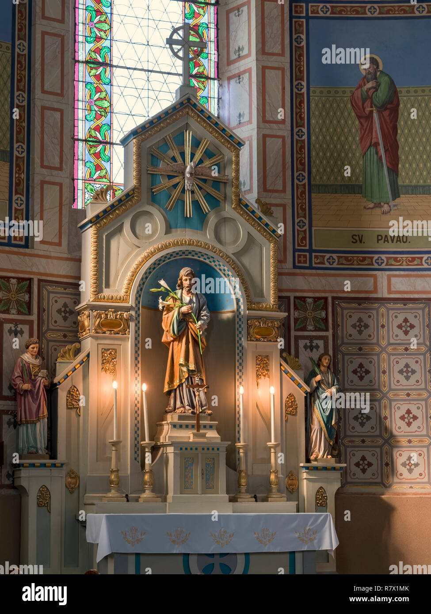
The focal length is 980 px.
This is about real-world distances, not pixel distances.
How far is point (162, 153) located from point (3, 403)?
3906 millimetres

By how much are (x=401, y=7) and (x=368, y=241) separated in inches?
149

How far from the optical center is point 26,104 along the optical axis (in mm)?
13445

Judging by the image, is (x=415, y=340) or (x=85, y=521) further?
(x=415, y=340)

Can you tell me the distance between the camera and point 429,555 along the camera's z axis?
13719mm

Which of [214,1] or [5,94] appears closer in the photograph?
[5,94]

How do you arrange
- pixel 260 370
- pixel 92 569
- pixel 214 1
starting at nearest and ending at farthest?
pixel 92 569 < pixel 260 370 < pixel 214 1

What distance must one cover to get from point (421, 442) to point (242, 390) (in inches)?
120

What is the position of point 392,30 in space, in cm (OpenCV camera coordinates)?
(275, -429, 1522)

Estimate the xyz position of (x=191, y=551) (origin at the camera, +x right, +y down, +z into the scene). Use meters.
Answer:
(-0.27, 2.70, 10.83)

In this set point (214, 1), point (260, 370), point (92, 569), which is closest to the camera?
point (92, 569)

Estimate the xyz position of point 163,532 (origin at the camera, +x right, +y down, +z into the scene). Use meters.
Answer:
(-0.57, 2.49, 10.82)

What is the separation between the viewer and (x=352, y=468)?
1398cm

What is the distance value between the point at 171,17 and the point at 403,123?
4.01 m

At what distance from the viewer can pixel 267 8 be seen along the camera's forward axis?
49.4ft

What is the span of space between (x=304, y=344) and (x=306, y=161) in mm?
2781

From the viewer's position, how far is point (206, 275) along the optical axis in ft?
43.4

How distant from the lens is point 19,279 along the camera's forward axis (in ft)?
42.3

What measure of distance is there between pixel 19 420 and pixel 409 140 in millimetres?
7220

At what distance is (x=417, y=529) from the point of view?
13.8m

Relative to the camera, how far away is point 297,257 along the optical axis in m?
14.5

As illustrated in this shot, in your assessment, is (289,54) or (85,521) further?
(289,54)

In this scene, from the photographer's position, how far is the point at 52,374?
12.8 metres
